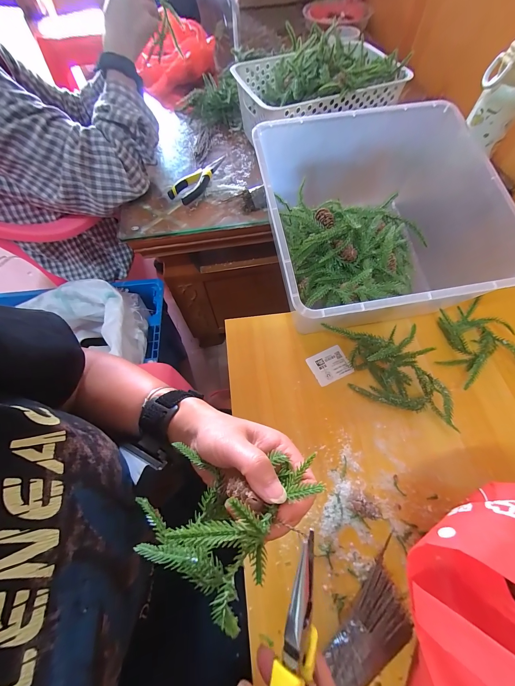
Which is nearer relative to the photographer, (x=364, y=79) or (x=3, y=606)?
(x=3, y=606)

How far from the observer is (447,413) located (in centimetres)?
31.8

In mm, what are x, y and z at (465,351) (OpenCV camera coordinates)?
(305, 13, 381)

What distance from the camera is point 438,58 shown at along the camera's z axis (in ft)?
2.616

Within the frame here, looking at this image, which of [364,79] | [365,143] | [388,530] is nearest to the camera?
[388,530]

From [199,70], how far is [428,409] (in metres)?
1.060

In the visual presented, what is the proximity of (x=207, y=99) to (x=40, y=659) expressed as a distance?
92.4 centimetres

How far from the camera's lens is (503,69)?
1.390 feet

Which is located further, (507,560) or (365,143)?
(365,143)

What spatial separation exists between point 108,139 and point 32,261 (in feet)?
1.325

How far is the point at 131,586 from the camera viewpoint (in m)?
0.208

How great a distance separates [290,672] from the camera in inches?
5.34

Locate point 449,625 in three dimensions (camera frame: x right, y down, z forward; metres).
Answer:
(0.129, 0.191, 0.175)

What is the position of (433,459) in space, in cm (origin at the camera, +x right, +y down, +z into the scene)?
(22.5, 15.0, 33.3)

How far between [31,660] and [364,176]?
62.8 cm

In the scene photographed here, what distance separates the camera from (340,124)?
0.377 meters

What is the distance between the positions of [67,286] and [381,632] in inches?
32.70

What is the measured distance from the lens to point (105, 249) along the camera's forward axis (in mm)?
705

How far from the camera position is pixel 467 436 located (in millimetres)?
343

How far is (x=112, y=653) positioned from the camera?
0.169m

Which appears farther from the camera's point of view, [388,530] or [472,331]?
[472,331]

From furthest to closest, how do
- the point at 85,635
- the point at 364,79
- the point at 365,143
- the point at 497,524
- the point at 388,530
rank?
the point at 364,79 → the point at 365,143 → the point at 388,530 → the point at 497,524 → the point at 85,635

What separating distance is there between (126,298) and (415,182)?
0.676 meters
